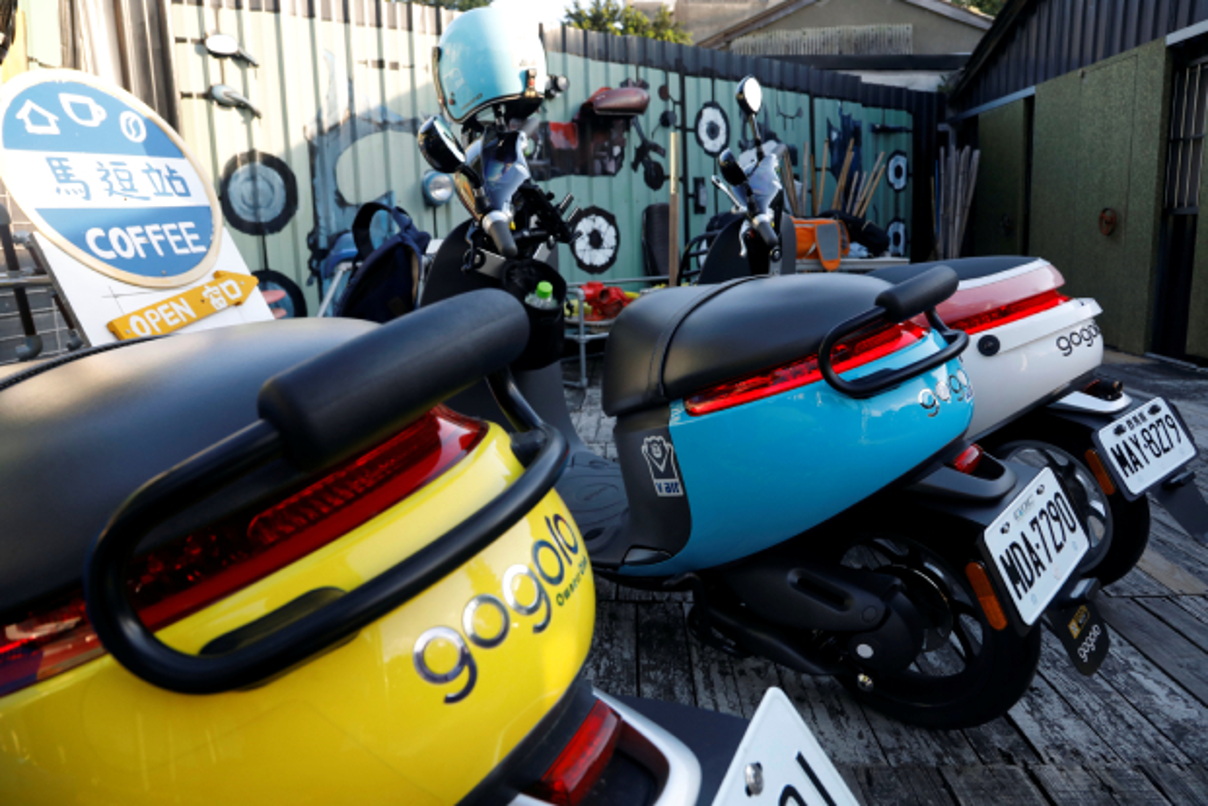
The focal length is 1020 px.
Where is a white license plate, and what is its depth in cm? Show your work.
Position in the image: (1037, 546)
Edges: (1024, 622), (1049, 470)
Size in the image = sqrt((1049 - 1024)^2 + (622 - 470)^2) = 154 px
Real size ≈ 17.5 cm
Depth = focal length * real size / size in the image = 1020 * 17.5 / 154 = 115.9 cm
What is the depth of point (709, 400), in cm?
119.0
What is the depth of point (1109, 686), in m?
1.38
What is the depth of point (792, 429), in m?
1.14
